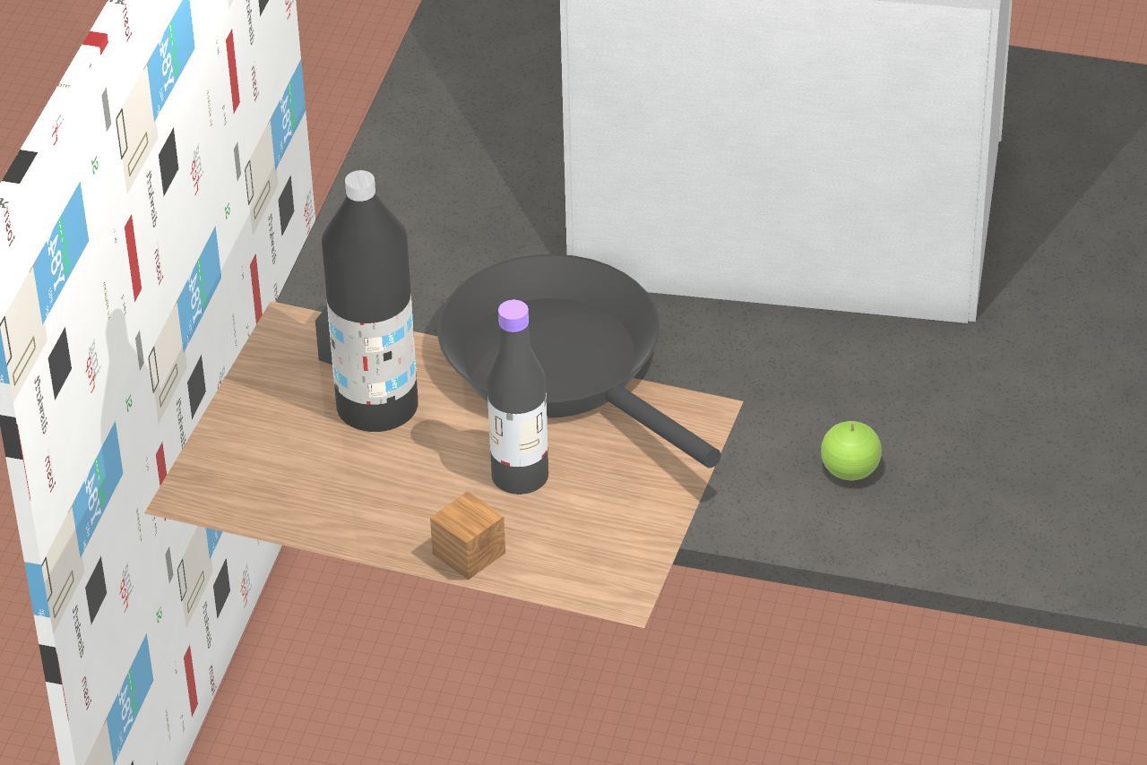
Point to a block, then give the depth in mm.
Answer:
[468, 535], 3593 mm

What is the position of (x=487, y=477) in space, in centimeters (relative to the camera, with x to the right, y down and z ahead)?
(-9.0, 10.0, 372.9)

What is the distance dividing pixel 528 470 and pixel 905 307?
1.607 feet

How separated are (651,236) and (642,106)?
0.179 m

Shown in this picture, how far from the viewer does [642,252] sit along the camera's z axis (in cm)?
390.3

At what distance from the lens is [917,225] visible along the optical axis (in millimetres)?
3811

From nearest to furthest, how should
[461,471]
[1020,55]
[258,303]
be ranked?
[461,471] < [1020,55] < [258,303]

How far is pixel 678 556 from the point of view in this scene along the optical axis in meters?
3.660

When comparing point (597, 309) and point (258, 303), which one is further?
point (258, 303)

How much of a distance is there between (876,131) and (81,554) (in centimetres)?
103.6

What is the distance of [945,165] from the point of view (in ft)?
12.301

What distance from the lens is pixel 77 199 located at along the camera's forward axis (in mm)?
3840

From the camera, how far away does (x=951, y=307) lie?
12.736ft

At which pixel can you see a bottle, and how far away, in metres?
(517, 407), 3.626 metres

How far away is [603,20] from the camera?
3.696 m

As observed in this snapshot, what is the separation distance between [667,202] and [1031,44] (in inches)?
75.75

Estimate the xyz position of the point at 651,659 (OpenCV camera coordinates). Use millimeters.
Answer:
(102, 365, 4680)

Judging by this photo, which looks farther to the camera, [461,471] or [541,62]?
[541,62]

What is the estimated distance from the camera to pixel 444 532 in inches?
142.02
